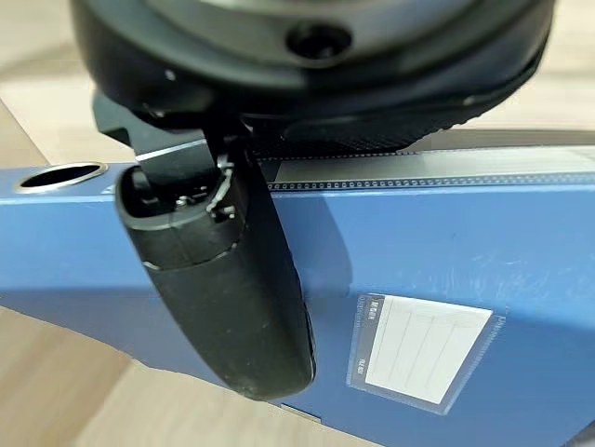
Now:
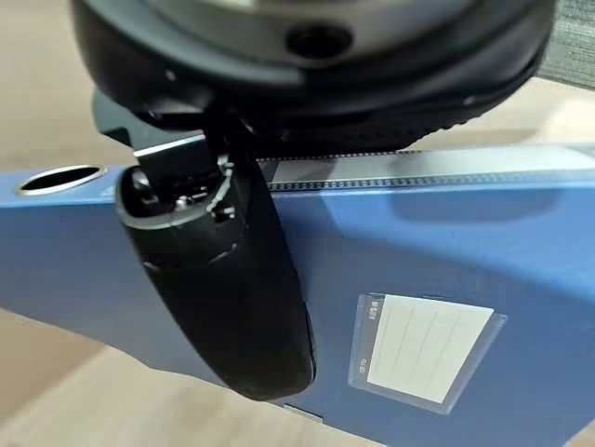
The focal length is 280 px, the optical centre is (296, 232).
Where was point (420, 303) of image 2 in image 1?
moved
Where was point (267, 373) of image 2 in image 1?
on the gripper
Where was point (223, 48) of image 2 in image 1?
on the gripper
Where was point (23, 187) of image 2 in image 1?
on the gripper
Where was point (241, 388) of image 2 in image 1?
on the gripper
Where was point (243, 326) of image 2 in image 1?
on the gripper
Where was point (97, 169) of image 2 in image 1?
on the gripper
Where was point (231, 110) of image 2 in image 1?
on the gripper
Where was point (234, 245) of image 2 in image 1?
on the gripper
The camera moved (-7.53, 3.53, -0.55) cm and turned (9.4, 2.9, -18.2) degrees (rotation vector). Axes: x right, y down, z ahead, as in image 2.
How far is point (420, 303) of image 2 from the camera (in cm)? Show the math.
In image 1: it moved, so can't triangulate
Depth ≈ 8.8 cm
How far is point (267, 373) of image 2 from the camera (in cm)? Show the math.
In image 1: it moves with the camera, so can't triangulate
Depth ≈ 8.0 cm
